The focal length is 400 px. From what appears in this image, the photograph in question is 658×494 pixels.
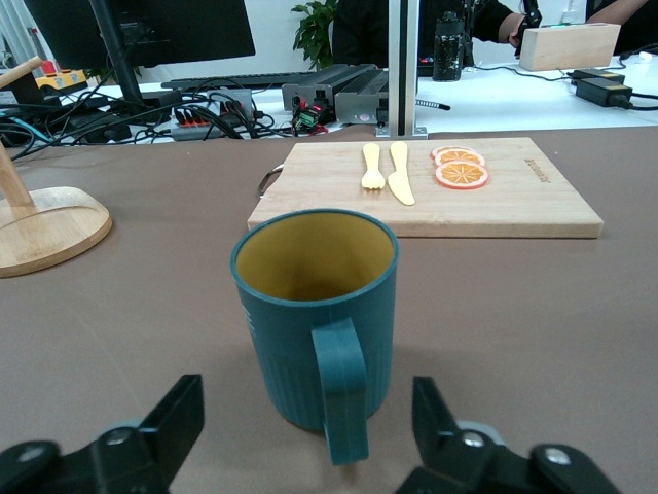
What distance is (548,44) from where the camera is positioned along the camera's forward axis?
101.6 centimetres

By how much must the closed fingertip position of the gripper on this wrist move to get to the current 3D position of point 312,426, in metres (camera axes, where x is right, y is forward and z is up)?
(0.000, 0.049, -0.032)

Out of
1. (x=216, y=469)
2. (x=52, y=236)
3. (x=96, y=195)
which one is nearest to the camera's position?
(x=216, y=469)

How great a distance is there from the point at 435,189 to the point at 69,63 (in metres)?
0.926

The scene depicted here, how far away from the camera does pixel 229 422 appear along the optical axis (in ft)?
0.748

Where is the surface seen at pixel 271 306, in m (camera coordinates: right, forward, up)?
(-0.025, 0.166, -0.023)

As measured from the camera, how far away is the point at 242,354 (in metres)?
0.271

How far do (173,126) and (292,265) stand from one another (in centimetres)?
61.5

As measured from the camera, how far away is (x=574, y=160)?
0.508m

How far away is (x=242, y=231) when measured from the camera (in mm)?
415

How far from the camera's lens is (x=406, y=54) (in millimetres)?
550

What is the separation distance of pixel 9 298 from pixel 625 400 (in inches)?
18.18

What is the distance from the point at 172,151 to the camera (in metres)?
0.660

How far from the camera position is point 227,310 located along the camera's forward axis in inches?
12.20

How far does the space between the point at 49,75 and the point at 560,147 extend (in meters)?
1.510

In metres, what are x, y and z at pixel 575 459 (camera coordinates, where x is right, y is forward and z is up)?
(0.060, 0.097, -0.051)

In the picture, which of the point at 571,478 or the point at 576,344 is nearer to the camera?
the point at 571,478

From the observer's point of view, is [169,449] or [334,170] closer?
[169,449]

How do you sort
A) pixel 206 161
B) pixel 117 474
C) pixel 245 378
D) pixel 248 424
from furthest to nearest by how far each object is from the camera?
pixel 206 161, pixel 245 378, pixel 248 424, pixel 117 474

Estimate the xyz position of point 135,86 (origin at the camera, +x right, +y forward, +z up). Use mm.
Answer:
(-435, 874, 363)

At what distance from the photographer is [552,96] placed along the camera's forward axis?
0.812m

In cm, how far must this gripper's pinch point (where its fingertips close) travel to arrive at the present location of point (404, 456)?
7.5

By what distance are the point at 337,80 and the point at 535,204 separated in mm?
562

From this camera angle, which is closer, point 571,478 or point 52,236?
point 571,478

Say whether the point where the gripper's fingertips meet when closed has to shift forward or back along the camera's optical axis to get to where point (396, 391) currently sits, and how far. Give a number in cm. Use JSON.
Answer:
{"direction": "forward", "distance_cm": 7.3}

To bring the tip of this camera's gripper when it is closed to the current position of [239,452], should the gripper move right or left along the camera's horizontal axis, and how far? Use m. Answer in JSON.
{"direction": "left", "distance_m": 0.040}

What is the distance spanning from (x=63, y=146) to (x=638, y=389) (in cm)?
89.8
